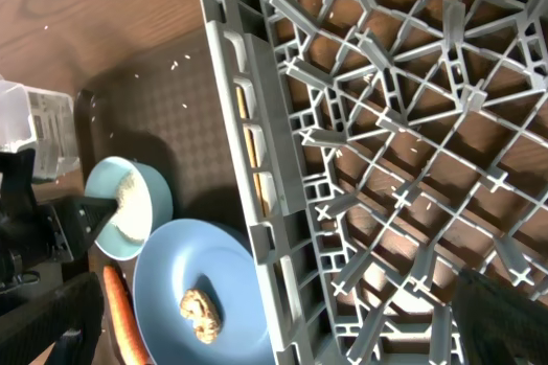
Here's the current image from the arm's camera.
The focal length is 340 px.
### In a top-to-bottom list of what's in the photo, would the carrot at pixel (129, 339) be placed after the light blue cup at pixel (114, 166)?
yes

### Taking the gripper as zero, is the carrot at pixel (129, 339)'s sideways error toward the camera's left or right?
left

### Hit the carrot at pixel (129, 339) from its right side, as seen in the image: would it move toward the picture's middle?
no

